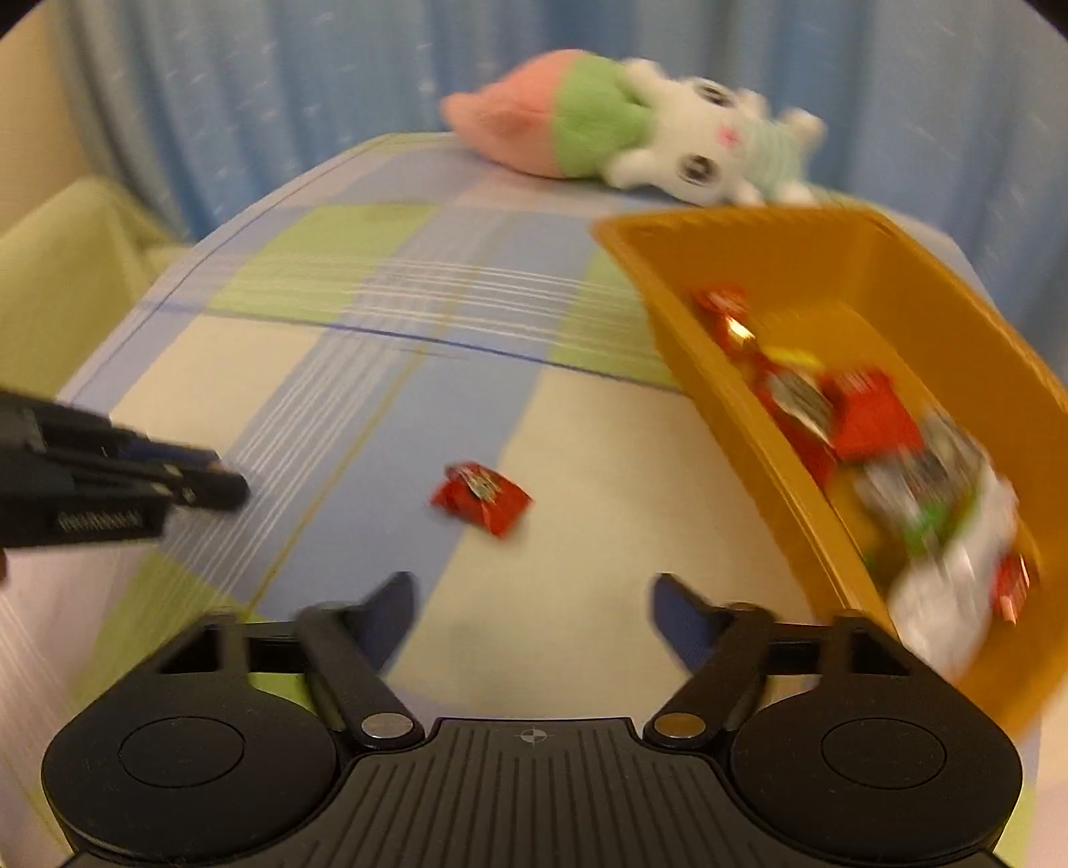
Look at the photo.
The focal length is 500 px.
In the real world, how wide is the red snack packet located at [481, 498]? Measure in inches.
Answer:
About 0.9 in.
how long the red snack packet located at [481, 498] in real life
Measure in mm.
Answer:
About 35 mm.
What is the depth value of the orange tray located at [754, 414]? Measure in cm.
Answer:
About 14.4 cm.
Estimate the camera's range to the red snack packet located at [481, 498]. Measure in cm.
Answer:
About 19.8 cm.
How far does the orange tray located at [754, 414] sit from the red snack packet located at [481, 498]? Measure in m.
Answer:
About 0.108 m.
